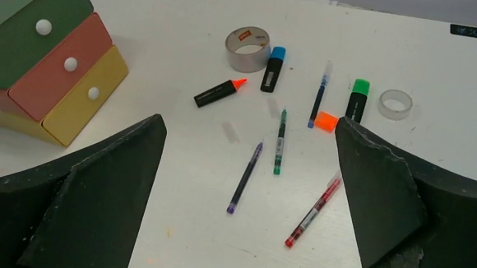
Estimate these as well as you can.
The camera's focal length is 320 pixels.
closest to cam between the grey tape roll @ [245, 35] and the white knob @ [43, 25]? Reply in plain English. Between the grey tape roll @ [245, 35] and the white knob @ [43, 25], the one more in the foreground is the white knob.
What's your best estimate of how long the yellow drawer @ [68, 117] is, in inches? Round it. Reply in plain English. The maximum extent of the yellow drawer @ [68, 117] is roughly 7in.
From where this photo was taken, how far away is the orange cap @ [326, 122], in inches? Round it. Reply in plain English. Seen from the camera, the orange cap @ [326, 122] lies at a depth of 20in.
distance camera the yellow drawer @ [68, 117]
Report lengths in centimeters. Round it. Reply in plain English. Along the camera's viewing axis, the yellow drawer @ [68, 117] is 52cm out.
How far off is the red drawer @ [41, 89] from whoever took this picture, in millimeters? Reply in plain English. The red drawer @ [41, 89] lies at roughly 468mm from the camera.
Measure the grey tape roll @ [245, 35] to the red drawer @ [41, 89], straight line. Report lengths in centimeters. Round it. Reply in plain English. The distance separating the grey tape roll @ [245, 35] and the red drawer @ [41, 89] is roughly 36cm.
